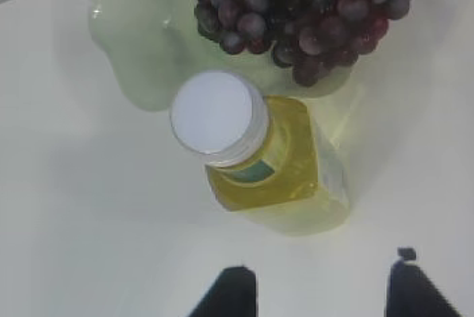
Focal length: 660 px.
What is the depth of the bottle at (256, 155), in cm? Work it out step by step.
Physical span ≈ 6.4 cm
Edge pixels: (210, 187), (311, 120)
Span in the image = √((311 − 210)² + (187 − 120)²) = 121 px
Depth = focal length × physical span ÷ span in the image = 660 × 6.4 ÷ 121 = 34.9 cm
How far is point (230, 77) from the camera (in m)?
0.286
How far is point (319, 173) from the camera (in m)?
0.357
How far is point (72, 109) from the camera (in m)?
0.539
